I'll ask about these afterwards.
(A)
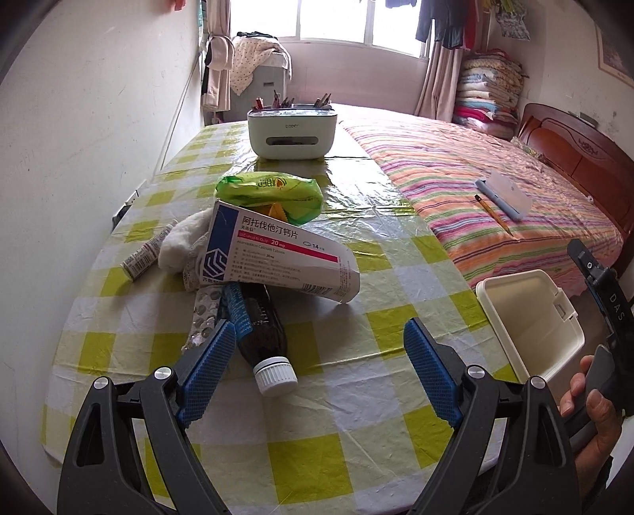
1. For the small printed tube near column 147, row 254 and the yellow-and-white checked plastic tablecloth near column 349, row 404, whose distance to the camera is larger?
small printed tube
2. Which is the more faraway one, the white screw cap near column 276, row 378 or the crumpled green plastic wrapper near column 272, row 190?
crumpled green plastic wrapper
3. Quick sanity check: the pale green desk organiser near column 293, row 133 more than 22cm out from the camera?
yes
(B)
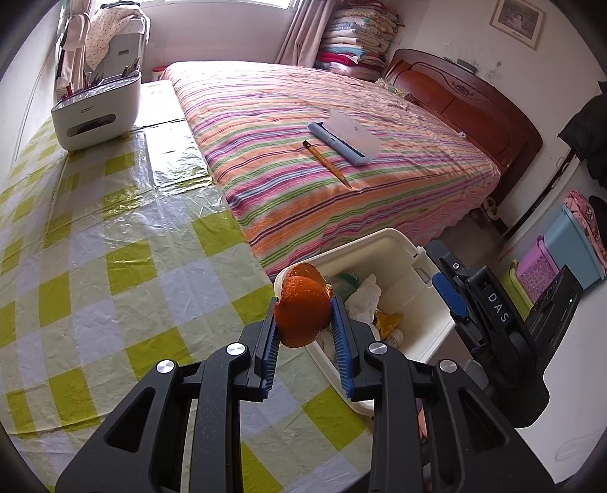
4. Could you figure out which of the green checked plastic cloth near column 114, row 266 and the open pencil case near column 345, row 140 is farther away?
open pencil case
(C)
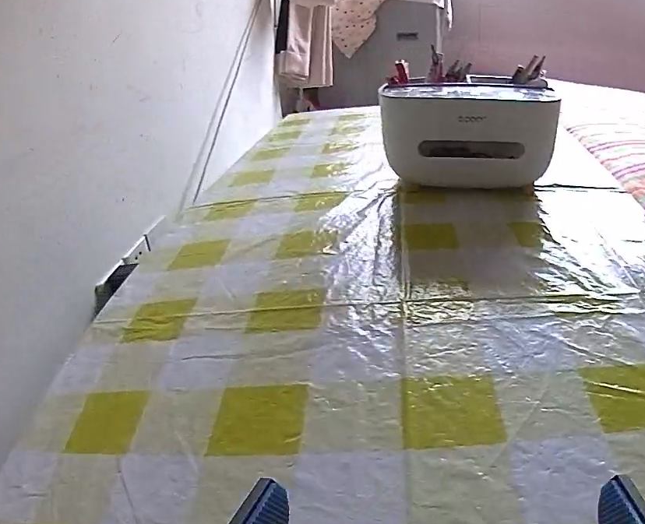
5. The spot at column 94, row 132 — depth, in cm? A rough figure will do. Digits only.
71
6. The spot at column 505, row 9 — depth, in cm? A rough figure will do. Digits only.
225
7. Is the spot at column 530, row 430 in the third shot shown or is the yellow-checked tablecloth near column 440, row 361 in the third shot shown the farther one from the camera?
yellow-checked tablecloth near column 440, row 361 in the third shot shown
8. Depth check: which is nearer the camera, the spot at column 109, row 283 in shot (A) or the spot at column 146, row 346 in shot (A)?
spot at column 146, row 346 in shot (A)
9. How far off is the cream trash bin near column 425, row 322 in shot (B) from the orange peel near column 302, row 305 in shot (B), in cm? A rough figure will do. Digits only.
30
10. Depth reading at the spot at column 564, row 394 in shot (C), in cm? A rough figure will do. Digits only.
25
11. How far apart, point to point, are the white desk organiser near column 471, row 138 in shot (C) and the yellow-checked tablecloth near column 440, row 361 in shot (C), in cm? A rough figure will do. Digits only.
29
